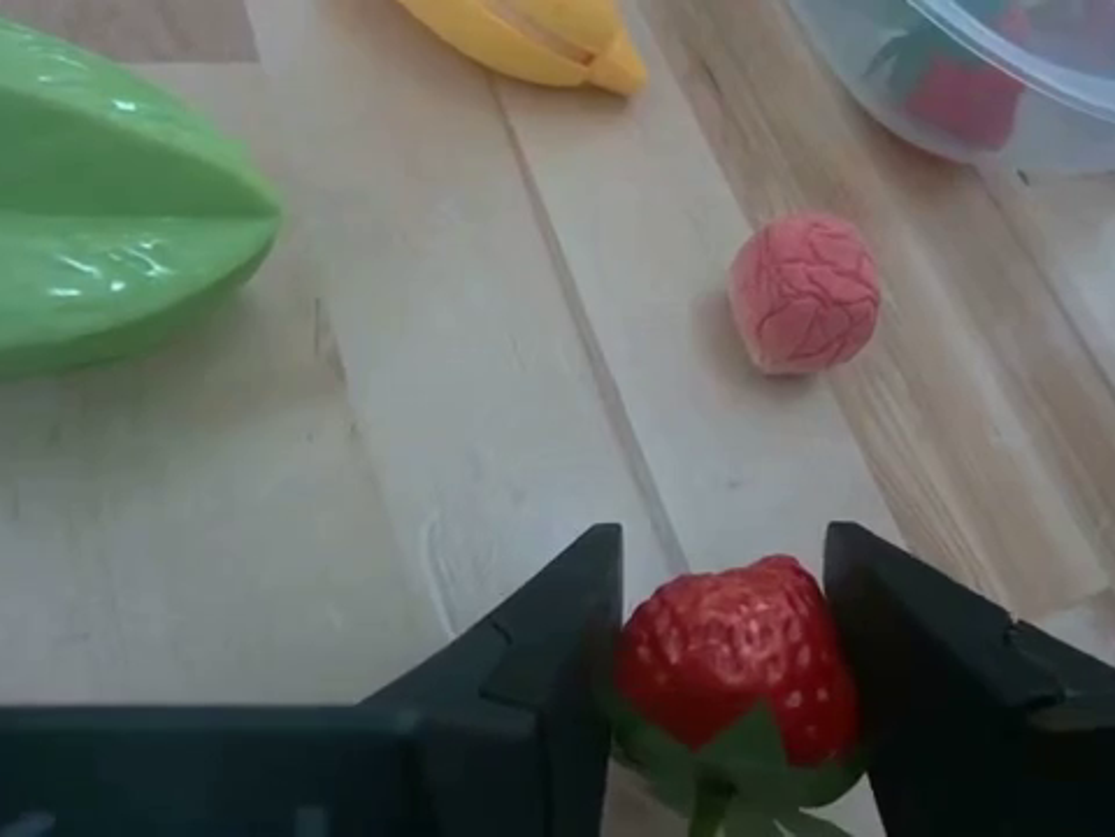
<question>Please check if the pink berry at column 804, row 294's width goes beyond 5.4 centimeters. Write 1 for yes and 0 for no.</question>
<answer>0</answer>
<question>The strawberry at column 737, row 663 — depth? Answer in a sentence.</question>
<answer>It's 8.5 centimeters away.</answer>
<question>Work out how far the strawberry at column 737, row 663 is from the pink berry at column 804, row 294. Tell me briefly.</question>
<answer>Around 6.8 centimeters.</answer>
